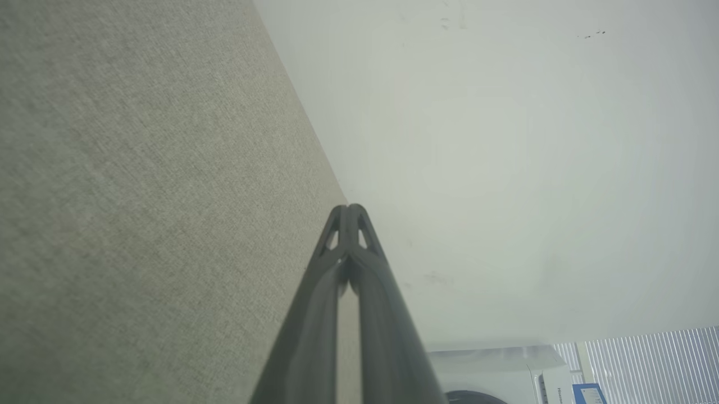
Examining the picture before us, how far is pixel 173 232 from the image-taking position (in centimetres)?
16.3

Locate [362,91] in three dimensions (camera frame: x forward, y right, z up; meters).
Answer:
(0.577, 0.010, 0.212)

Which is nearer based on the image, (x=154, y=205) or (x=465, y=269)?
(x=154, y=205)

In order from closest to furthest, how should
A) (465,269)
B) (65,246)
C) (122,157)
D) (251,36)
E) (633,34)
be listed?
(65,246), (122,157), (251,36), (633,34), (465,269)

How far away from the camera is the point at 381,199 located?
0.738 meters

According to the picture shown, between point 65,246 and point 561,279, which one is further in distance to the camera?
point 561,279

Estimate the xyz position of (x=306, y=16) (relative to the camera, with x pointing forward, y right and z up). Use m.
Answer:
(0.506, -0.095, 0.327)

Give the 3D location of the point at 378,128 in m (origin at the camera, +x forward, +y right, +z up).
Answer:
(0.623, 0.048, 0.145)

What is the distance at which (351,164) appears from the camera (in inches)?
26.81

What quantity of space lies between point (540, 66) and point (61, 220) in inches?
27.48

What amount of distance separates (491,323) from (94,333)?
1.183 metres

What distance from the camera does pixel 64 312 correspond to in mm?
109

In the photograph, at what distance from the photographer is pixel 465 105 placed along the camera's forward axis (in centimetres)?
58.4

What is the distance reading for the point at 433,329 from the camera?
1080 millimetres

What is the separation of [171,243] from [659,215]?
43.39 inches

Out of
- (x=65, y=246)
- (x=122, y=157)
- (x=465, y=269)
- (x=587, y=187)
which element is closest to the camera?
(x=65, y=246)

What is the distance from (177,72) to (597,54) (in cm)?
70.3

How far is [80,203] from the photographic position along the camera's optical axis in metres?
0.122

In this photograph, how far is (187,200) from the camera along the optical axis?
0.579 feet

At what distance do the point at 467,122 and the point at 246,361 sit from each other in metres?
0.589

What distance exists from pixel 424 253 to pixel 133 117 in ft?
2.638

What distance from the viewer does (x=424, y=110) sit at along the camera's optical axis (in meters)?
0.595

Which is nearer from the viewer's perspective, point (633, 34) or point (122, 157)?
point (122, 157)
